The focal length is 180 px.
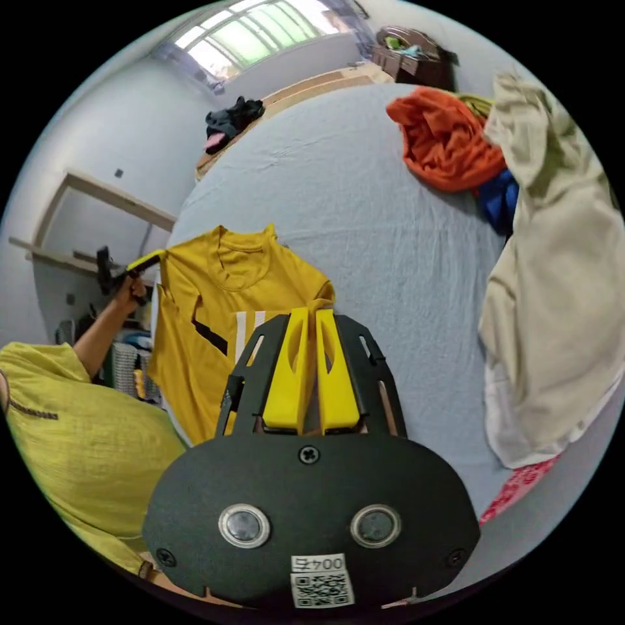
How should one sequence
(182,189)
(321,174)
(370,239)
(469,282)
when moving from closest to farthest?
(469,282), (370,239), (321,174), (182,189)

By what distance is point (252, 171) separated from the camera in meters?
0.471

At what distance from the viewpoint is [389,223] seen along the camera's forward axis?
26.9cm

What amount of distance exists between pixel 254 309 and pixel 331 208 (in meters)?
0.251

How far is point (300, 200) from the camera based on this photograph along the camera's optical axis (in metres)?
0.357

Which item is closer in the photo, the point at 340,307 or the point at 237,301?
the point at 340,307

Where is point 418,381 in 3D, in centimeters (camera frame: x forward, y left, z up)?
(22.2, -14.9, -9.2)

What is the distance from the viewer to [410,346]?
23.5 centimetres

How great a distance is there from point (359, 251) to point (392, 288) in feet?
0.273

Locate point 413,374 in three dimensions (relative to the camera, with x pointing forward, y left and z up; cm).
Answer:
(22.7, -14.1, -8.1)

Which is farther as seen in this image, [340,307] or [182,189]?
[182,189]

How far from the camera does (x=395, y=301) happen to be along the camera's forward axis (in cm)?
25.2

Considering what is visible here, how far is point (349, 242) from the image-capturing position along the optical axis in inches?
11.62

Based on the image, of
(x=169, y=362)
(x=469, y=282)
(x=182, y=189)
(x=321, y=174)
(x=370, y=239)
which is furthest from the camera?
(x=182, y=189)

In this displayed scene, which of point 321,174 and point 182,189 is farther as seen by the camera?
point 182,189

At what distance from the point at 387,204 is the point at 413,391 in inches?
12.30

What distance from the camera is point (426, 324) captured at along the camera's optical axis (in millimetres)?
229

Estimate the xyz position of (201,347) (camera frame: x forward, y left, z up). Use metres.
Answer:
(0.398, 0.280, -0.078)

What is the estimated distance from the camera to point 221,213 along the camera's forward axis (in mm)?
491

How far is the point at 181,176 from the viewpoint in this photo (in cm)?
199.2

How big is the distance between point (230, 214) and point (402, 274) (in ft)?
1.655

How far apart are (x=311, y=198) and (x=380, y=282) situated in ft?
0.792

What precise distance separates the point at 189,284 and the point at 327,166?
0.490 metres
